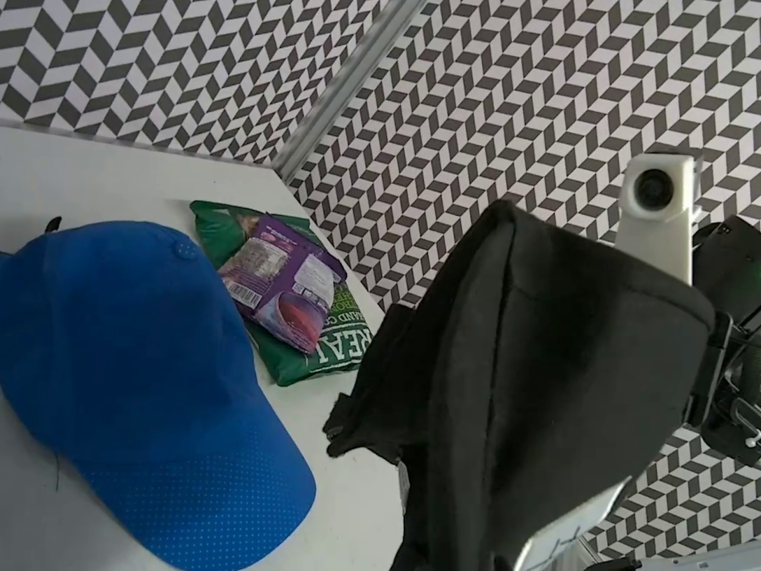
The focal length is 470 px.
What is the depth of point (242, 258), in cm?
54.6
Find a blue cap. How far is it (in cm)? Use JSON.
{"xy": [145, 374], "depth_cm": 33.4}
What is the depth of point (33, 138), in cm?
48.8
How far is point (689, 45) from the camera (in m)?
0.630
